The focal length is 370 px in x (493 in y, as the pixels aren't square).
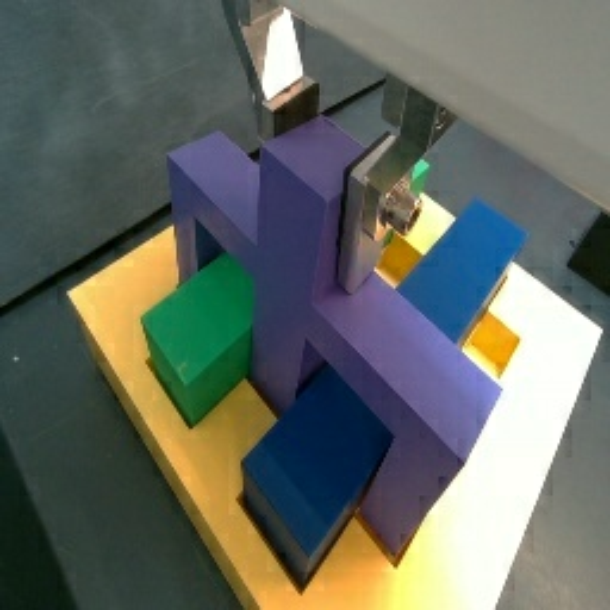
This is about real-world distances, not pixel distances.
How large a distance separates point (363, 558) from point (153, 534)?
0.115m

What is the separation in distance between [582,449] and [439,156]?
0.266 m

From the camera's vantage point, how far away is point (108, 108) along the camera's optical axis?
29.6 cm

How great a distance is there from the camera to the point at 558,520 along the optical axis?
226 millimetres

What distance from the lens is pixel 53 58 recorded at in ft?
0.900

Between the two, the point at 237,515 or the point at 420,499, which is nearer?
the point at 420,499

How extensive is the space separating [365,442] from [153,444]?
0.355ft

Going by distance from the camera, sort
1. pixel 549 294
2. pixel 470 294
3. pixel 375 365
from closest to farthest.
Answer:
pixel 375 365 < pixel 470 294 < pixel 549 294

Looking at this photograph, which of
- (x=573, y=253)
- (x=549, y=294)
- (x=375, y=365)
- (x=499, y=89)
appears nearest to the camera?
(x=499, y=89)

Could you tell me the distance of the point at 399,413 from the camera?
0.126 m

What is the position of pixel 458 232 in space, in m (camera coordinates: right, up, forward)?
(0.098, 0.034, 0.226)

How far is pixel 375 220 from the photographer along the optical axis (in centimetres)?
11.0

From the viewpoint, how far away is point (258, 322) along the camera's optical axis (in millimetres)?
172

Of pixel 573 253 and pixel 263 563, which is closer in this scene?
pixel 263 563

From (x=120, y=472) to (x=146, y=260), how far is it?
95 mm

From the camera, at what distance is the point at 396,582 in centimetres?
15.1

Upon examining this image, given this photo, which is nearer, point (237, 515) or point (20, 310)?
point (237, 515)

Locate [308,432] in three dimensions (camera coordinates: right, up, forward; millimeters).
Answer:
(4, -37, 149)

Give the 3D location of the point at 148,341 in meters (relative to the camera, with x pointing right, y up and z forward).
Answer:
(-0.072, -0.012, 0.179)

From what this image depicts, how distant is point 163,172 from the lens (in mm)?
322

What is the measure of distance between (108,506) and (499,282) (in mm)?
244

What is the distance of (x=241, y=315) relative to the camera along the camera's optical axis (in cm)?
17.9

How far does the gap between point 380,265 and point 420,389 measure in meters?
0.163
